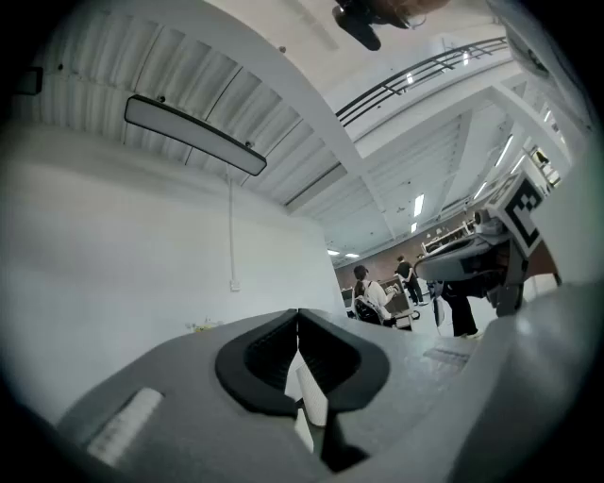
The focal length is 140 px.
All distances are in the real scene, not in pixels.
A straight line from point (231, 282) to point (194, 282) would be 0.3 m long.
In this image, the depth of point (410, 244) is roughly 4.7 m.
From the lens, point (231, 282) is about 1.1 m away.
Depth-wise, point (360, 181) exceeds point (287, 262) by 0.4 m.
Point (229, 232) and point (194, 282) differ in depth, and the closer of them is point (194, 282).
